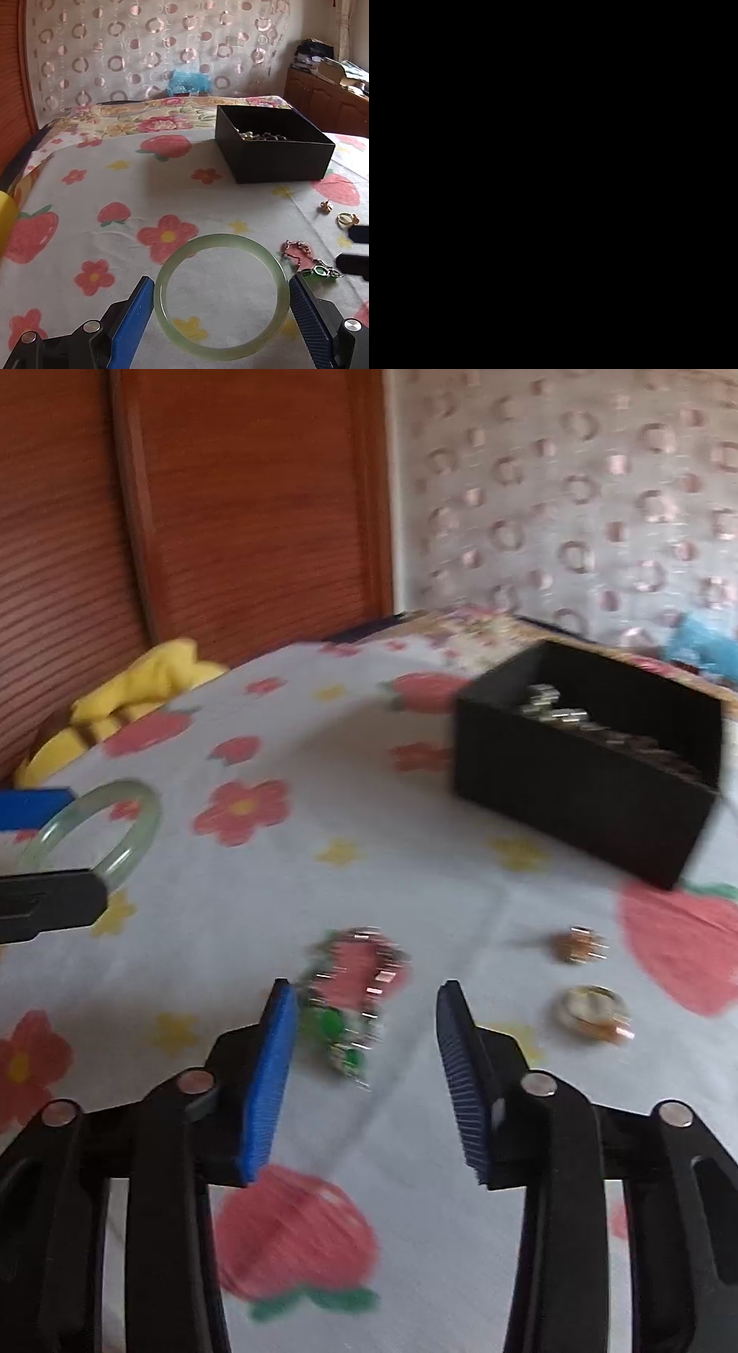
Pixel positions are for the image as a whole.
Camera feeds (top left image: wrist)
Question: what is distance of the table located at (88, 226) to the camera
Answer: 0.221 meters

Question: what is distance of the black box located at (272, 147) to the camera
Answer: 0.242 meters

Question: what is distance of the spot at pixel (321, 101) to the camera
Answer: 1.634 meters

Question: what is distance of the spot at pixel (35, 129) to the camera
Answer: 1.094 meters

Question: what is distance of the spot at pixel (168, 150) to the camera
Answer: 0.340 meters

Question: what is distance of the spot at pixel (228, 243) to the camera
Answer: 0.128 meters

